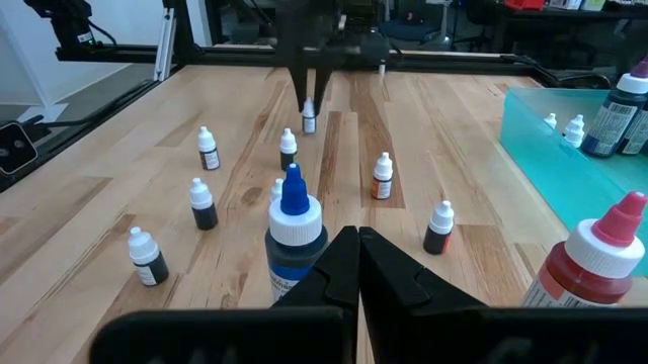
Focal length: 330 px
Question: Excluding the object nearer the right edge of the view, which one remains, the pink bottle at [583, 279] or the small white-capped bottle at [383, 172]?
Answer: the small white-capped bottle

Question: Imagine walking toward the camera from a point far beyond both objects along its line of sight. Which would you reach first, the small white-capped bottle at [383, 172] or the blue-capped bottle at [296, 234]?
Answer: the small white-capped bottle

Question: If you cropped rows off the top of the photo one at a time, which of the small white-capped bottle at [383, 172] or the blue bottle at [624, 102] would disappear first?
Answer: the blue bottle

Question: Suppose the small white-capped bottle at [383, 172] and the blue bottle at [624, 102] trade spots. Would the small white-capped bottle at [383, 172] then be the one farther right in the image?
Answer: yes

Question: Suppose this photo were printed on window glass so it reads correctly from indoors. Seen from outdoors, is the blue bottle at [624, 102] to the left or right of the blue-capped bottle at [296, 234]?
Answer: left

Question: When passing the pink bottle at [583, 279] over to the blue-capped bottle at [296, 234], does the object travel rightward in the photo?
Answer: no

